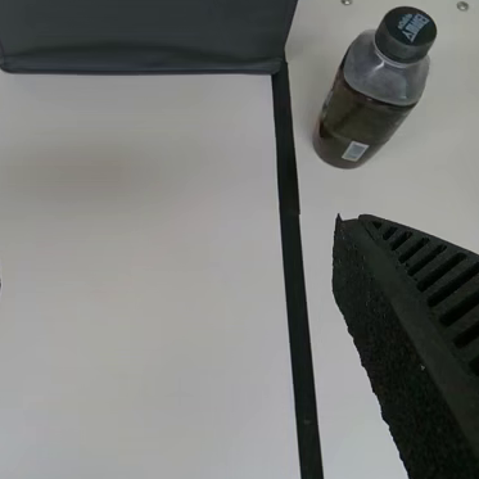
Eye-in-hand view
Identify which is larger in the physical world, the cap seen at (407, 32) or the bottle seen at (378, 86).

bottle

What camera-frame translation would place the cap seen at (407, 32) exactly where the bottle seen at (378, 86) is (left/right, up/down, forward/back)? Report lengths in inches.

left: 0.5 / down: 1.3 / forward: 1.1

